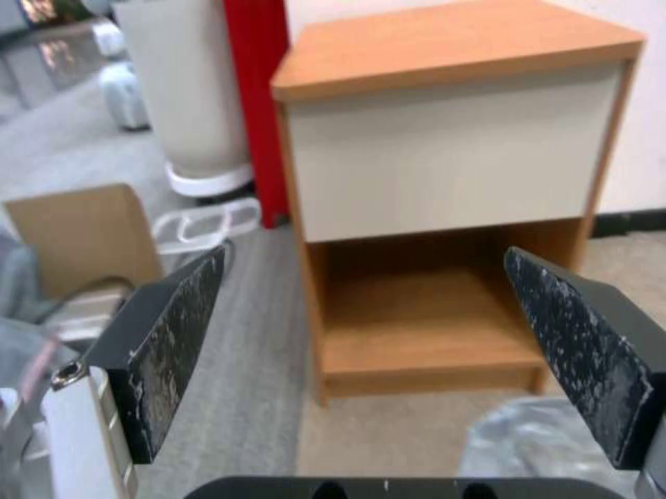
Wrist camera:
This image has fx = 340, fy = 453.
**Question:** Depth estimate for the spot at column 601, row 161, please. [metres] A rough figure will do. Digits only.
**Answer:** 0.39

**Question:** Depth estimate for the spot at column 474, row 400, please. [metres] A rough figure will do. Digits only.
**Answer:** 0.60

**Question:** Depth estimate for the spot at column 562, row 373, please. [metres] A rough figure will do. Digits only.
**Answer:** 0.09

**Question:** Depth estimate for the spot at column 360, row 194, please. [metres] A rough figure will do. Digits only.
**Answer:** 0.42

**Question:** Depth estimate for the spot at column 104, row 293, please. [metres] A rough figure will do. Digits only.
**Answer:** 0.84

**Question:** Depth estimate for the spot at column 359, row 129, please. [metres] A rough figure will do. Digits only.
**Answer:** 0.38

